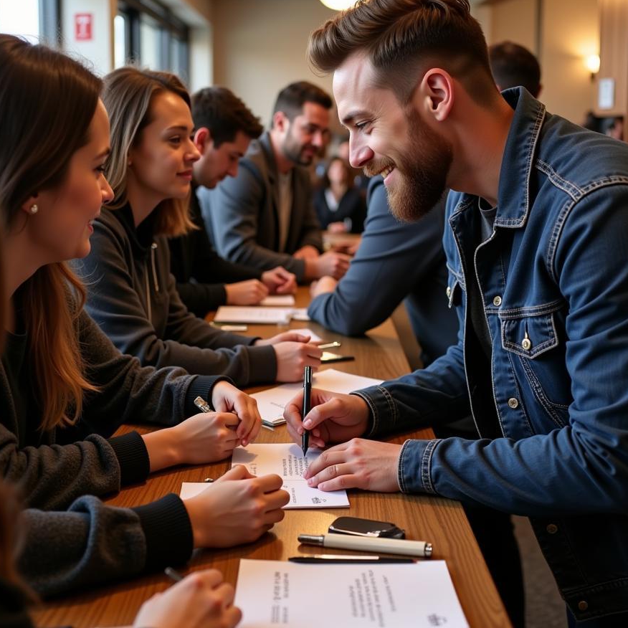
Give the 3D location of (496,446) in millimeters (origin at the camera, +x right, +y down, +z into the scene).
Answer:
(264, 192, 1184)

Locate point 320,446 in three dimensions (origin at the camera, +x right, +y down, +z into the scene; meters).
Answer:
(0.01, 0.23, 1.40)

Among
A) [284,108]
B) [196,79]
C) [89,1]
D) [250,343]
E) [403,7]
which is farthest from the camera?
[196,79]

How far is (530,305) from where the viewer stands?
49.5 inches

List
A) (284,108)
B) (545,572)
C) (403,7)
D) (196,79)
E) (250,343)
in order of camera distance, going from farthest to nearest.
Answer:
(196,79)
(284,108)
(545,572)
(250,343)
(403,7)

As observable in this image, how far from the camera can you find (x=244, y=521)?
1035mm

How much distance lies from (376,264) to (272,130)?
1.88 metres

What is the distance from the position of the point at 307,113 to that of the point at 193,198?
99 centimetres

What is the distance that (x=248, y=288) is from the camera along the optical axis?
9.53 ft

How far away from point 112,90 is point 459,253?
3.49 ft

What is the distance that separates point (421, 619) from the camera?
86cm

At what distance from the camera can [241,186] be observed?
11.9ft

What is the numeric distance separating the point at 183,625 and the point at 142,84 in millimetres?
1566

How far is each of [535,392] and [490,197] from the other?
0.35 meters

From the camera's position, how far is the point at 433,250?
2.14 metres

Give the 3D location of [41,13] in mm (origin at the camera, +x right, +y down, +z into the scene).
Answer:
(-1615, -1781, 4820)

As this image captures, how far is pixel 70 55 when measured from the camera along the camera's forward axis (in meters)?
1.25

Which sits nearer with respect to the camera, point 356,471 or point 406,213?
point 356,471

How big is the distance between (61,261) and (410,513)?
668 millimetres

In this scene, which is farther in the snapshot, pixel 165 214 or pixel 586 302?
pixel 165 214

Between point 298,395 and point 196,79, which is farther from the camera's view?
point 196,79

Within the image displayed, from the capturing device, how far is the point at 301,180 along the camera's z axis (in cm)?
405

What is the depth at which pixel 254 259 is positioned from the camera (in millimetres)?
3480
